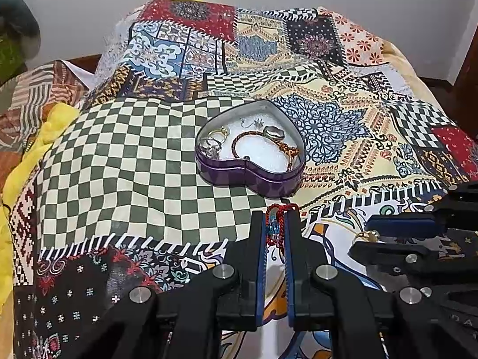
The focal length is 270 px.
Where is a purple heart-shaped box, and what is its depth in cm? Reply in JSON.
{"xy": [218, 172], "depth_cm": 23.4}
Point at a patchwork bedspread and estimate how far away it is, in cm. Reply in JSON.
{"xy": [115, 212], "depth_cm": 18.6}
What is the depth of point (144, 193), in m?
0.212
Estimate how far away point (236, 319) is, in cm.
6.6
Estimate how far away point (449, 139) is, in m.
0.361
